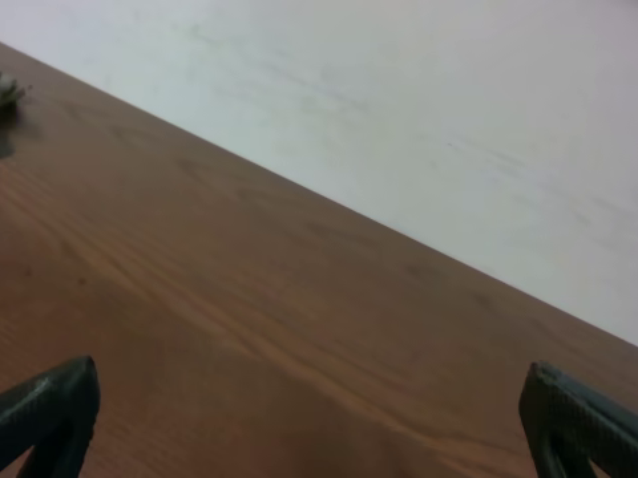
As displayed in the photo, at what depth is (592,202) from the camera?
54.2cm

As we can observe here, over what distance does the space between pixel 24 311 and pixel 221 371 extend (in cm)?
14.2

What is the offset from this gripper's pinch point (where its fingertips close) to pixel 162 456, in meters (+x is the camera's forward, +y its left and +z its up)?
(0.151, 0.088, -0.091)

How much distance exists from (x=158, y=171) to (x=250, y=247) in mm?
172

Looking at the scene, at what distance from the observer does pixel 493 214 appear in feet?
1.91

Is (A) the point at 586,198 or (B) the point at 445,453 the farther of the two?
(A) the point at 586,198

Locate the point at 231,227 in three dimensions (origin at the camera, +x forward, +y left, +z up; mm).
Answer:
(483, 98, 13)

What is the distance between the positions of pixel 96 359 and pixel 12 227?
16.2cm

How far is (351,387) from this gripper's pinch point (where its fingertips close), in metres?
0.26

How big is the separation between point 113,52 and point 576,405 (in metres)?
0.77

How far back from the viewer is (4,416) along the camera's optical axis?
0.217ft

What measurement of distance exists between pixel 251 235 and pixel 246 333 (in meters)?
0.15

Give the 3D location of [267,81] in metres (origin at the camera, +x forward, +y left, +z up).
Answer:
(0.611, 0.073, 0.224)

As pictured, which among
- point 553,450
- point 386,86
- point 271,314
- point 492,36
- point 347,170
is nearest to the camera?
point 553,450

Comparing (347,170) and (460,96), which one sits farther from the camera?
(347,170)

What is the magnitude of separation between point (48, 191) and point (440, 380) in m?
0.41

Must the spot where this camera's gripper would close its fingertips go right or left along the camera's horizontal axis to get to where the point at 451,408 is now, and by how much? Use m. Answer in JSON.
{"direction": "right", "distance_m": 0.113}

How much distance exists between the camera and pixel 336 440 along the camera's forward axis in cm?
29.7

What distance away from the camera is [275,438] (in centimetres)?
28.2

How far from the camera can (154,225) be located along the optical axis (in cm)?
43.3

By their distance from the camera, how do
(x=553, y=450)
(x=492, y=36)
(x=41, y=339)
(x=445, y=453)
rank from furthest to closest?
(x=492, y=36) → (x=445, y=453) → (x=41, y=339) → (x=553, y=450)

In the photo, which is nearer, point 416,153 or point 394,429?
point 394,429

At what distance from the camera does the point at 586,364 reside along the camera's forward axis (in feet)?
1.65

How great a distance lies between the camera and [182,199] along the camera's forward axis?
0.50 metres

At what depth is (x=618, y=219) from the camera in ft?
1.77

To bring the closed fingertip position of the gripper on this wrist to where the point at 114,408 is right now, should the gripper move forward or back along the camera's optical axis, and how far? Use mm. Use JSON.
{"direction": "forward", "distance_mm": 165}

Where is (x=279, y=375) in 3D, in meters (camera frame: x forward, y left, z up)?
(0.328, 0.030, -0.104)
